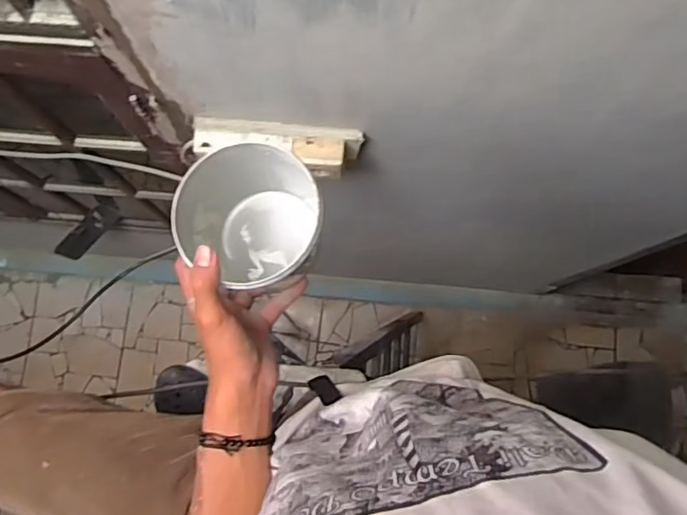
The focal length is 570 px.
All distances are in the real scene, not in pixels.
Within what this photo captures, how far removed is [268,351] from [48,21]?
0.586 m

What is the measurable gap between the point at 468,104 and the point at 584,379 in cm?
219.0

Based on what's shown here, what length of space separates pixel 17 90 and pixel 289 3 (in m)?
0.601

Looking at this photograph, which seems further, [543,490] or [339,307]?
[339,307]

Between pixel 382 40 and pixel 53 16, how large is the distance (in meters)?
0.445

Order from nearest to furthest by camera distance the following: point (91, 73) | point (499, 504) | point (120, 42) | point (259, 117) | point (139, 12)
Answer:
point (499, 504), point (139, 12), point (120, 42), point (91, 73), point (259, 117)

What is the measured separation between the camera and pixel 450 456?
1.052 ft

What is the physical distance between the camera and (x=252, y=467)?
47.7cm

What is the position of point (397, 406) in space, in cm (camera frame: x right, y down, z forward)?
(3.9, 10.7, 41.0)

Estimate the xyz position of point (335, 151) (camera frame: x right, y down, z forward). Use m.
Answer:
(-0.014, -0.186, 1.007)

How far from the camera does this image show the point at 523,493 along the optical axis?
0.279 meters

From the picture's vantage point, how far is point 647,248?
1.565m

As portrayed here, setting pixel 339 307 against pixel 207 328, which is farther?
pixel 339 307

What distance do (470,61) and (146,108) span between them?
0.558 m

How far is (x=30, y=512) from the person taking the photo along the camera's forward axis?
616mm

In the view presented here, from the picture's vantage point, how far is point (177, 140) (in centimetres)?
113.5

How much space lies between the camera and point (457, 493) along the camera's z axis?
0.290 metres

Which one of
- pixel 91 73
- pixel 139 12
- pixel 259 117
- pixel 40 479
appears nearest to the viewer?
pixel 40 479

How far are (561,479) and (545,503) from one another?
2.3 centimetres

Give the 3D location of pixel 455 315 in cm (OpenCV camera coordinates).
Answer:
(54.3, 28.1, 279.3)

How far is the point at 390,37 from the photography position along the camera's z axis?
2.382ft

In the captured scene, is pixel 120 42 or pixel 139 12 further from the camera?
pixel 120 42

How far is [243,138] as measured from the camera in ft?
3.305
